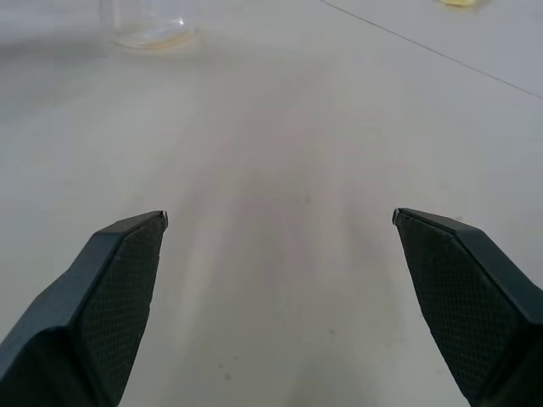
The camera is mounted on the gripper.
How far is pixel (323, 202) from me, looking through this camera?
The depth is 18.7cm.
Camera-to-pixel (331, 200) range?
Around 18.8cm.
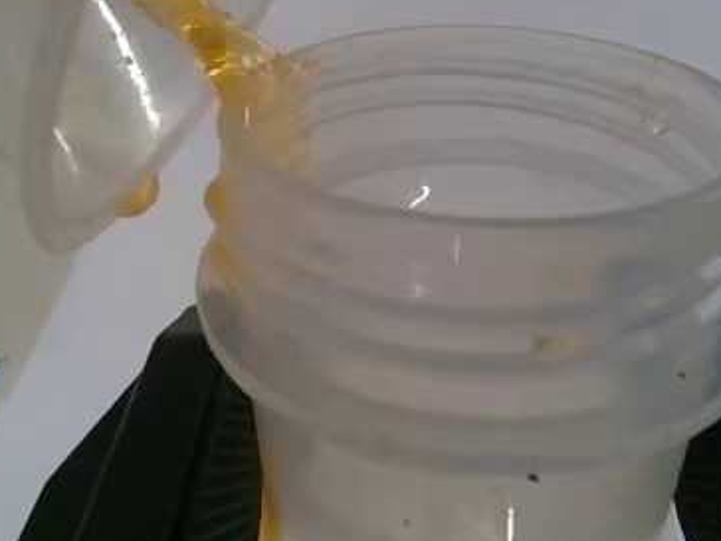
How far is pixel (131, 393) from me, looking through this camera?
The depth is 7.2cm.
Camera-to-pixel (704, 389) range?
Around 7.2cm.
